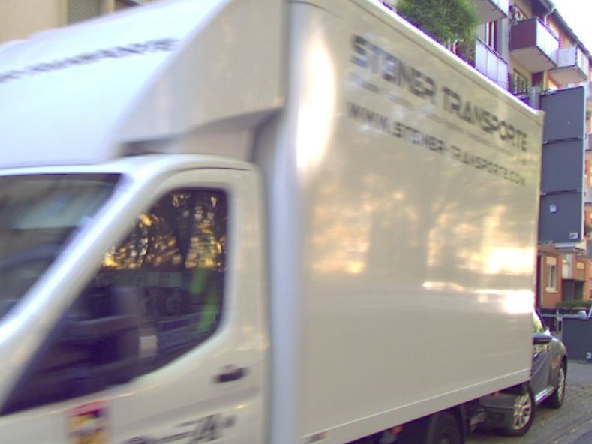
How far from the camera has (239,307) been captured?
3.41 m

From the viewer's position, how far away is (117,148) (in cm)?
318

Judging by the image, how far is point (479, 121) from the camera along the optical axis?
19.3ft

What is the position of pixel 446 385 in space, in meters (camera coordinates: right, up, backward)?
(1.03, -1.09, -5.35)

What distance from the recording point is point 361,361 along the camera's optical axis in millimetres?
4218

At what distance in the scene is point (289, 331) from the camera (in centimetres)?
367

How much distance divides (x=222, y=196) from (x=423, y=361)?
7.19 feet

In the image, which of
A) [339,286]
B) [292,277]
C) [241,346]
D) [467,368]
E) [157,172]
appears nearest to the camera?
[157,172]

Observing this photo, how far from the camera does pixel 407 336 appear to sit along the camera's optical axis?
4.79 meters

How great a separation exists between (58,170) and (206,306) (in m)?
0.96

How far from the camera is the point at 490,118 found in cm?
610

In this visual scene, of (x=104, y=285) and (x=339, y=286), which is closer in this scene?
(x=104, y=285)

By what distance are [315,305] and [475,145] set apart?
252cm

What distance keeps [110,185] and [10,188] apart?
47 centimetres

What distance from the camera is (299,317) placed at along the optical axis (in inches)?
145

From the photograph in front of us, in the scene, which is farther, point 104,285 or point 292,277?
point 292,277

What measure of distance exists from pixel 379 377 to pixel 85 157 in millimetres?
2207

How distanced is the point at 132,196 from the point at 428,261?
2624 millimetres

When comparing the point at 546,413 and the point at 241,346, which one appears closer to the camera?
the point at 241,346

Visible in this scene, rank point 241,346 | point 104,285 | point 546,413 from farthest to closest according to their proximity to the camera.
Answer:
point 546,413, point 241,346, point 104,285

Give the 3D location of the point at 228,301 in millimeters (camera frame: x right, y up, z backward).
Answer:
(-303, -343, -3341)

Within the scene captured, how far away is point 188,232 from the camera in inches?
136

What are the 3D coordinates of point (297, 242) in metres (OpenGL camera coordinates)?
(0.00, -0.10, -3.71)
